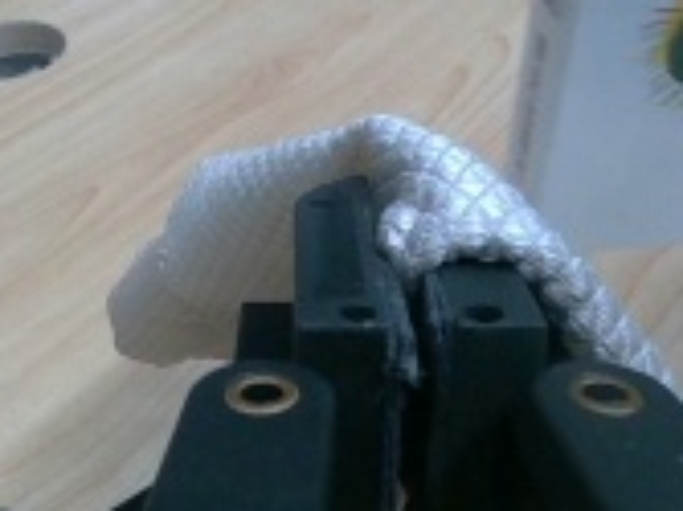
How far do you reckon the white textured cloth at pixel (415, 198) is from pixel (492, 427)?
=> About 2.9 centimetres apart.
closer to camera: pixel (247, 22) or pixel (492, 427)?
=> Pixel (492, 427) is in front.
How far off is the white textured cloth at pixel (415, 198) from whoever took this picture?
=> Around 10.0 centimetres.
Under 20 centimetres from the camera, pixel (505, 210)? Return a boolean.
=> true
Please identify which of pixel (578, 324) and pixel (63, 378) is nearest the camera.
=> Pixel (578, 324).
